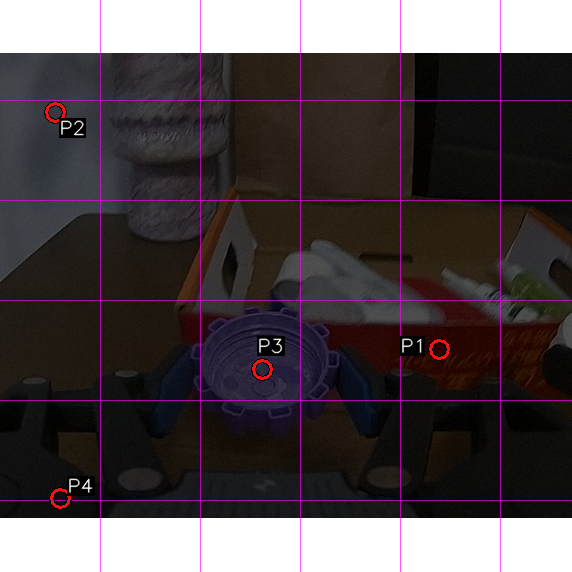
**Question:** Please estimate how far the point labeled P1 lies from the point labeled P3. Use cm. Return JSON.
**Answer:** {"estimate_cm": 12.1}

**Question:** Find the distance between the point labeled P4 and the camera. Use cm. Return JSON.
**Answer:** {"estimate_cm": 5.1}

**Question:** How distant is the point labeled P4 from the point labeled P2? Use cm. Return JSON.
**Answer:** {"estimate_cm": 61.0}

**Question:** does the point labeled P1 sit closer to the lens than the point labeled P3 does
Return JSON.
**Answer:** {"estimate": false}

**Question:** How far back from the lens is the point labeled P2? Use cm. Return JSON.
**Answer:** {"estimate_cm": 50.7}

